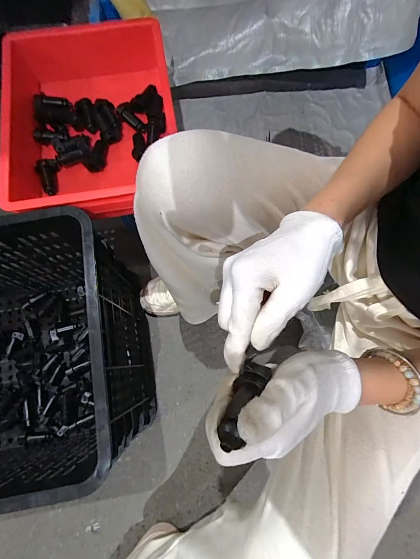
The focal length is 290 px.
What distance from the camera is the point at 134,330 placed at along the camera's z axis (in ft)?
2.077

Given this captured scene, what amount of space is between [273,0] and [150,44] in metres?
0.376

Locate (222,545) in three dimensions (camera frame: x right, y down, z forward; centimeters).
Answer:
(1.5, 30.1, 32.7)

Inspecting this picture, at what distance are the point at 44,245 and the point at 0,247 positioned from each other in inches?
2.43

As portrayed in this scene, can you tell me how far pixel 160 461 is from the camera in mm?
607

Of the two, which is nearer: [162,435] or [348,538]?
[348,538]

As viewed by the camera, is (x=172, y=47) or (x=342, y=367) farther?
(x=172, y=47)

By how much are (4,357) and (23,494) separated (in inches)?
16.54

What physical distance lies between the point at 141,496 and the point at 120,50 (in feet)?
2.829

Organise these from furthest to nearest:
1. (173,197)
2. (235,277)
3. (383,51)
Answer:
(383,51)
(173,197)
(235,277)

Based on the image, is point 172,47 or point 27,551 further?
point 172,47

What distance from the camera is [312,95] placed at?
2.846ft

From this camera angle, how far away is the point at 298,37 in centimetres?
72.3

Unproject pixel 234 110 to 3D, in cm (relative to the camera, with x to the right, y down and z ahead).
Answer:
(7.0, -47.9, 83.2)

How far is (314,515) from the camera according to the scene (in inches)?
10.53

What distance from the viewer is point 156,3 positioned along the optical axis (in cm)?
65.5

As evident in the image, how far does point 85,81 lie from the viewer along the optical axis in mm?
576

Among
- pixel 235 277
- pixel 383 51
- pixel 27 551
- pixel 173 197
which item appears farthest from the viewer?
pixel 383 51

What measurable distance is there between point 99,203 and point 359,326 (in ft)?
1.335

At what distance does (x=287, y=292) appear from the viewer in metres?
0.210

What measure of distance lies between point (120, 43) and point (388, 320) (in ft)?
2.081

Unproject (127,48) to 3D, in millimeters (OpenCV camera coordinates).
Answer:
(-151, -421, 540)

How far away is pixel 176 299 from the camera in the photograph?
1.669 ft
